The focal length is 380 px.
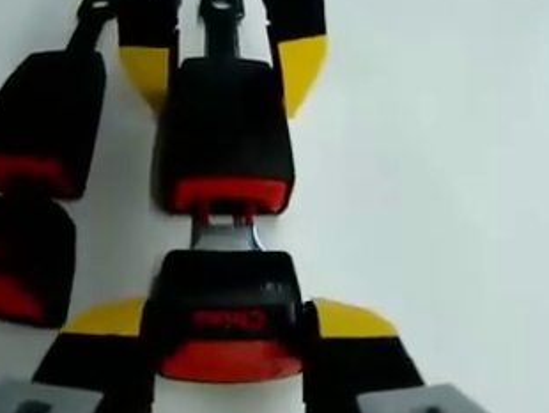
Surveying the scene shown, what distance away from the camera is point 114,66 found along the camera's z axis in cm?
18.4

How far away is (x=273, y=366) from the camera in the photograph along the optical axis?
0.381ft

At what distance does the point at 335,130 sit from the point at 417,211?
0.195 ft

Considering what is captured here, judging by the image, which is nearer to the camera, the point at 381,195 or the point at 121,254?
the point at 121,254

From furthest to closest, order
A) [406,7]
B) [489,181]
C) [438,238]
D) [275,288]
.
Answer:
[406,7] → [489,181] → [438,238] → [275,288]

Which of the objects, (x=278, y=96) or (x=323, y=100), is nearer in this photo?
(x=278, y=96)

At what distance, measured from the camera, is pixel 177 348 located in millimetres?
110

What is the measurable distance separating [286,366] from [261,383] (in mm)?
25

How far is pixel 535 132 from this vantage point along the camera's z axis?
0.22 metres

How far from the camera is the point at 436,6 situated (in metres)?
0.27

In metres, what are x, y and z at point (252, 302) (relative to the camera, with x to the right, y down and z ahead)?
(-0.006, 0.031, 0.117)

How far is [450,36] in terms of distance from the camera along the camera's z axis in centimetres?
25.2

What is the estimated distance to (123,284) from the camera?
0.460 feet

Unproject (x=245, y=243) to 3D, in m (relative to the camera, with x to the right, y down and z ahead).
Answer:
(-0.011, 0.014, 0.142)

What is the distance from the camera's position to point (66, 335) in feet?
0.26

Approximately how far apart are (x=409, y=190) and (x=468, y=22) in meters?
0.20

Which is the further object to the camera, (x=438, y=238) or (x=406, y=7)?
(x=406, y=7)

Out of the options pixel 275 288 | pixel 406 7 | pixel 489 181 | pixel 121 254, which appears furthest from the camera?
pixel 406 7

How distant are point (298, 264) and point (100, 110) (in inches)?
4.53

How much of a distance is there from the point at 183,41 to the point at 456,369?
8.99 inches

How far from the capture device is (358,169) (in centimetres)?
18.3

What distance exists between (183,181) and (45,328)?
0.08 m

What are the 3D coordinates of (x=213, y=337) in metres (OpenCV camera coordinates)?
(-0.018, 0.041, 0.111)
